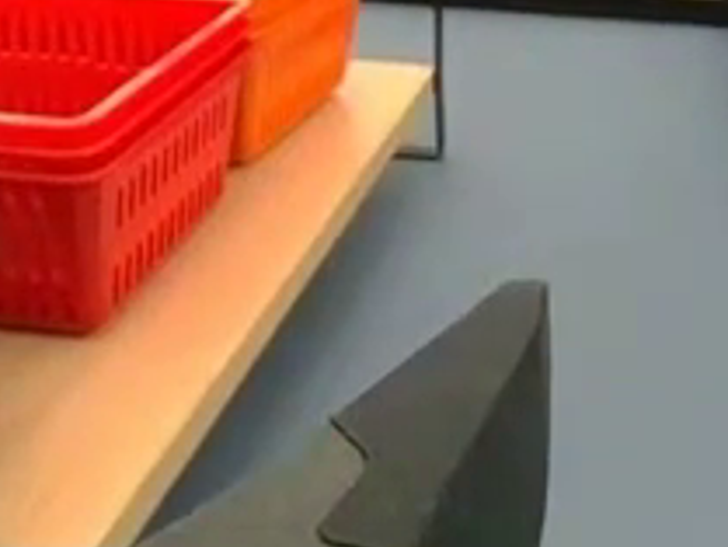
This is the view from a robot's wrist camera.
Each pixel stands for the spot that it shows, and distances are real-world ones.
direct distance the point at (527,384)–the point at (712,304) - 34.2 cm
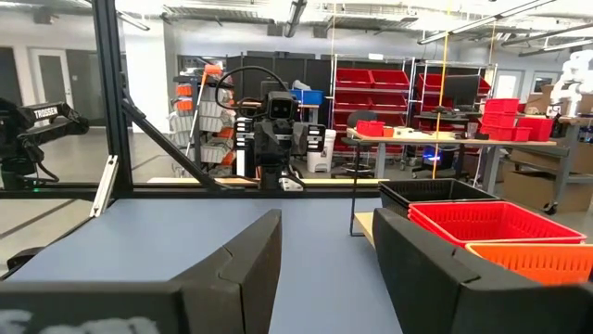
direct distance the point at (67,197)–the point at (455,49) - 536.6 cm
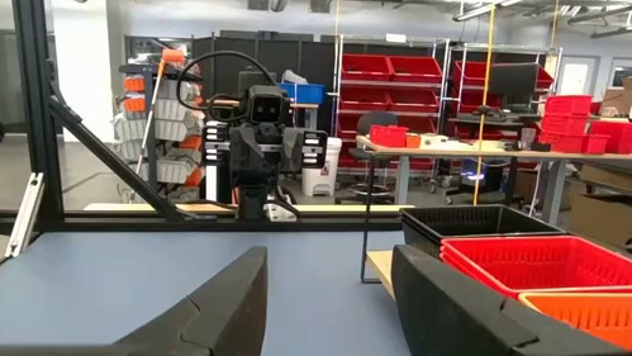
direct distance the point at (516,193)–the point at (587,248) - 388.3 cm
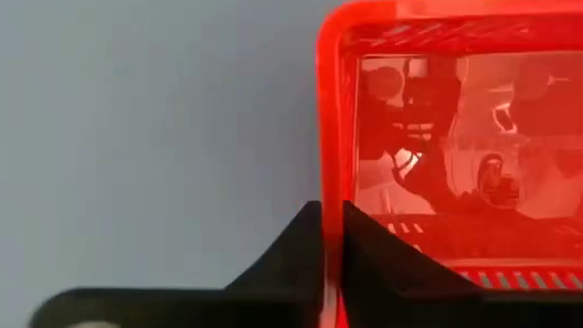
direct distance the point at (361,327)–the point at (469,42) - 9.0 cm
